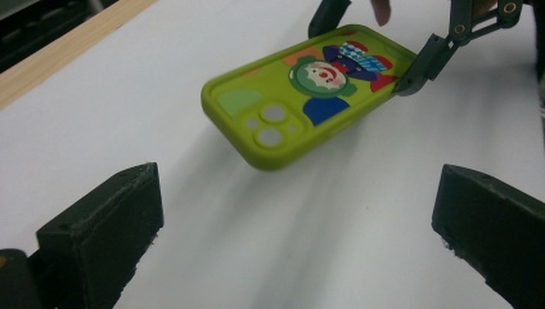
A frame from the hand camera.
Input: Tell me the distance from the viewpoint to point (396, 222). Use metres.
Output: about 0.216 m
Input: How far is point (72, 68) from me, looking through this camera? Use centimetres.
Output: about 32.5 cm
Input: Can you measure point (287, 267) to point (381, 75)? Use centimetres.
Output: about 14.8 cm
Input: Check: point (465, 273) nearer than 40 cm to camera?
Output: yes
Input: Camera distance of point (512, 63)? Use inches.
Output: about 12.9 in
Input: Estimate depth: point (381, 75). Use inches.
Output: about 7.5 in
